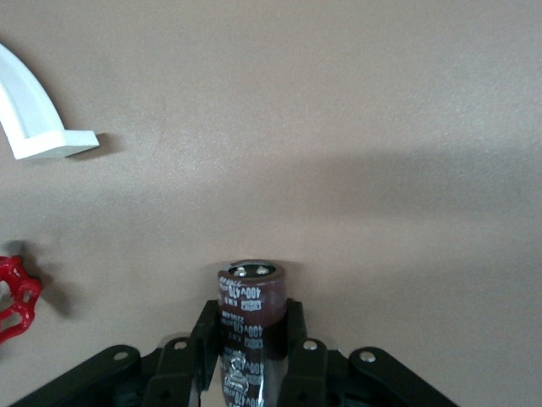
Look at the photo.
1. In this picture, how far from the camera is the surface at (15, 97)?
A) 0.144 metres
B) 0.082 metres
A
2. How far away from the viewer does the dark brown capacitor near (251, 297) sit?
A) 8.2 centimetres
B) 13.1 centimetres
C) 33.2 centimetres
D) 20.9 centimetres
B
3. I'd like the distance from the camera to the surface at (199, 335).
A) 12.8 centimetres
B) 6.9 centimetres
A
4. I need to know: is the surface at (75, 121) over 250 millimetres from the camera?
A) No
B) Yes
A
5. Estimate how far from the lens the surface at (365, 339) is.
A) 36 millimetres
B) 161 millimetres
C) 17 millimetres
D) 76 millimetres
B
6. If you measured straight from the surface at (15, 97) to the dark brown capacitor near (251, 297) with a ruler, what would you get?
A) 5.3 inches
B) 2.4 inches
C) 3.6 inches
A
